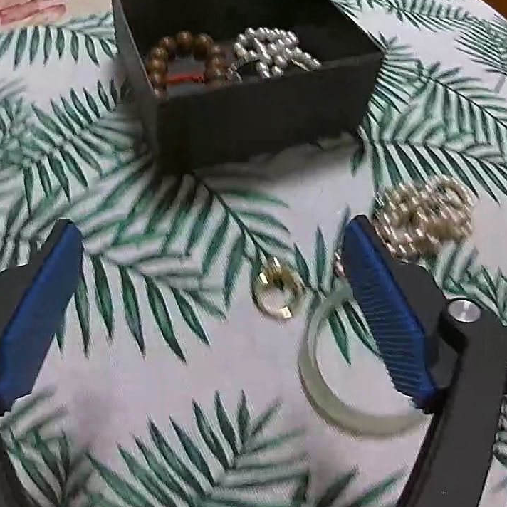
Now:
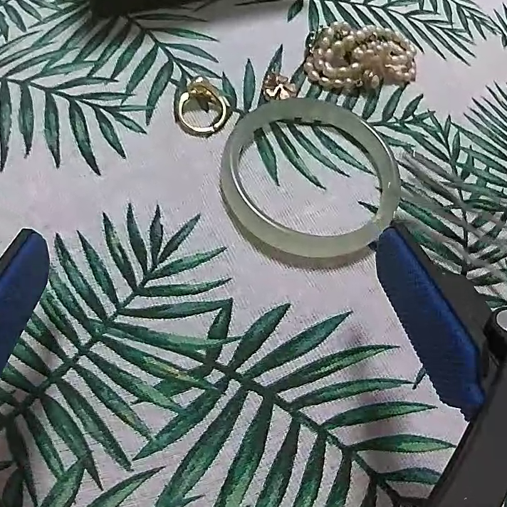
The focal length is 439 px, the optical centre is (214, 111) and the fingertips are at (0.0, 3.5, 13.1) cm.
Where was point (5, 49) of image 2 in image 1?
[69, 210]
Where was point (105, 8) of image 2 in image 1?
[171, 168]
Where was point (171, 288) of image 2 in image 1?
[259, 464]
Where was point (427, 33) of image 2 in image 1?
[481, 172]
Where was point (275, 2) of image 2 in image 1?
[339, 150]
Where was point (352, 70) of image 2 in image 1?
[415, 237]
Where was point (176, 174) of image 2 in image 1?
[258, 360]
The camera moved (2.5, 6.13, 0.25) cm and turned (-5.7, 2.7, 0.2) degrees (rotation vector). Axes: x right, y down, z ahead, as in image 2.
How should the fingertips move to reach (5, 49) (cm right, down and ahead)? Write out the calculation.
Match in image 1: (69, 210)
Lens distortion: too large to triangulate
Estimated depth ~ 20.7 cm
Right of the camera ~ -10.8 cm
Down from the camera ~ -3.2 cm
Offset = (right, down, depth) - fingertips = (-10.8, -3.2, 20.7) - (0.0, 3.5, 13.1) = (-10.8, -6.7, 7.6) cm
Between the fingers? no
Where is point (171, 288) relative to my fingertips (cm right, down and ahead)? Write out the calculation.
Match in image 1: (259, 464)
Lens distortion: too large to triangulate
Estimated depth ~ 13.5 cm
Right of the camera ~ -1.4 cm
Down from the camera ~ 5.8 cm
Offset = (right, down, depth) - fingertips = (-1.4, 5.8, 13.5) - (0.0, 3.5, 13.1) = (-1.4, 2.3, 0.4) cm
Between the fingers? no
